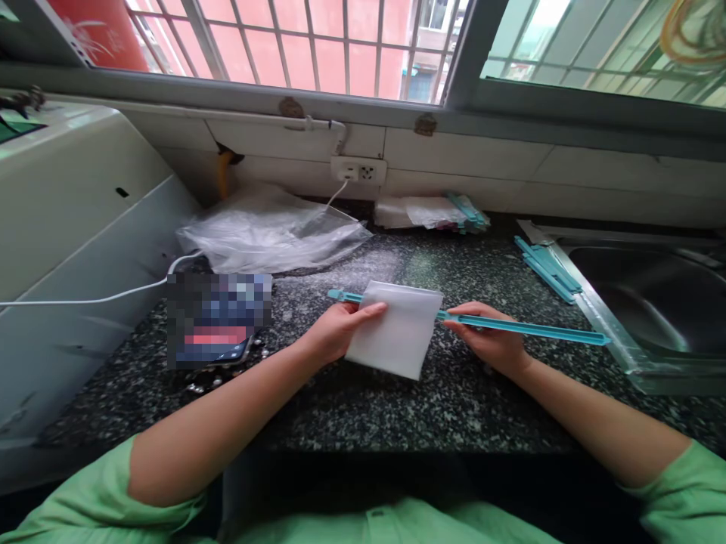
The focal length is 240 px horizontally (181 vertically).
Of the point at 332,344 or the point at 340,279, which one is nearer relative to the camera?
the point at 332,344

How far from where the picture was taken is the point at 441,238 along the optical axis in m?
0.501

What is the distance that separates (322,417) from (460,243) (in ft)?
1.457

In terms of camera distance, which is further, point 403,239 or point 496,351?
point 403,239

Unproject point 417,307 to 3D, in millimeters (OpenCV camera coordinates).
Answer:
(64, 55, 272)

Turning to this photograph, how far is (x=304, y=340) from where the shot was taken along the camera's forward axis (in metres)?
0.257

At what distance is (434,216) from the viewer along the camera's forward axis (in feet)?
1.532

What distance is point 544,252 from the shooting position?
46.3cm

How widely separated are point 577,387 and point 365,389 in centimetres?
23.4

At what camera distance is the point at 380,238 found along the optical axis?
0.496m

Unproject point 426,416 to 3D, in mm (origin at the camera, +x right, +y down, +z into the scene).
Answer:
(72, 217, 263)

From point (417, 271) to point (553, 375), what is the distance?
10.47 inches

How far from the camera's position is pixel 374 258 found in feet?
1.477

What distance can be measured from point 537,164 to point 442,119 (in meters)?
0.240

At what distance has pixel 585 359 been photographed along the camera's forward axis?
1.012 ft

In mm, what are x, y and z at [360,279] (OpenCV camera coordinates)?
(-3, 16, 412)

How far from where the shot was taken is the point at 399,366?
0.275 m

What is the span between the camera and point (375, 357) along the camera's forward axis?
28.0cm

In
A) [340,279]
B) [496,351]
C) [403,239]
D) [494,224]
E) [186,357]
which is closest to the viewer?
[496,351]

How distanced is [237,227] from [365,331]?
372 mm

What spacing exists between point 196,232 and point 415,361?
451mm

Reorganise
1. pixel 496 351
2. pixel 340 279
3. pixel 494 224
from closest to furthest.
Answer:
1. pixel 496 351
2. pixel 340 279
3. pixel 494 224
